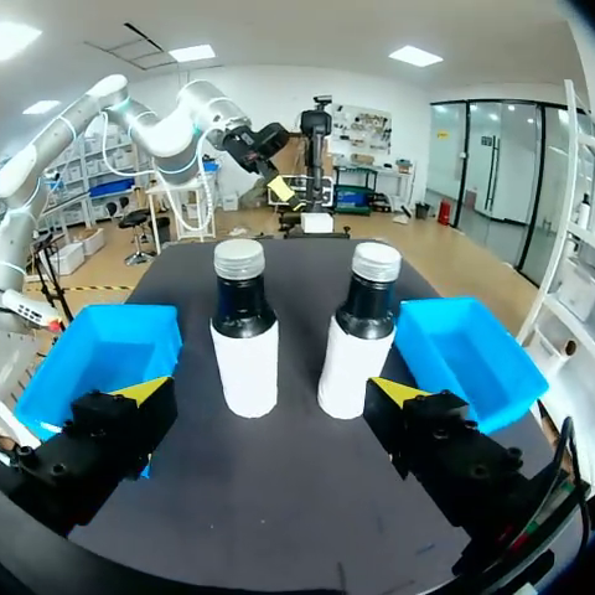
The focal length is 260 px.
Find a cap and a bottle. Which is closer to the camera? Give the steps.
Cap: at (239, 260), depth ≈ 19.1 cm
Bottle: at (363, 321), depth ≈ 21.8 cm
Compare the depths: 19.1 < 21.8
Answer: cap
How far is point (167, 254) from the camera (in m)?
0.675
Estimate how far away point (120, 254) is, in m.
2.542
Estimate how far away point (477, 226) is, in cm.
335.0
